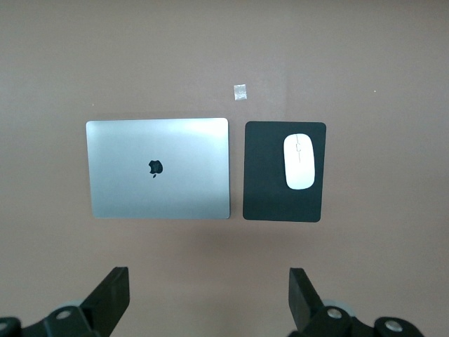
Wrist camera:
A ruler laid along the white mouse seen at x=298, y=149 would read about one hundred ten millimetres.
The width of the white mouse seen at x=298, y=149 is fifty-seven millimetres.
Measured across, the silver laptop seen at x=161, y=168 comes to two hundred ten millimetres.
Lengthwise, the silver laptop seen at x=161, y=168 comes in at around three hundred three millimetres.
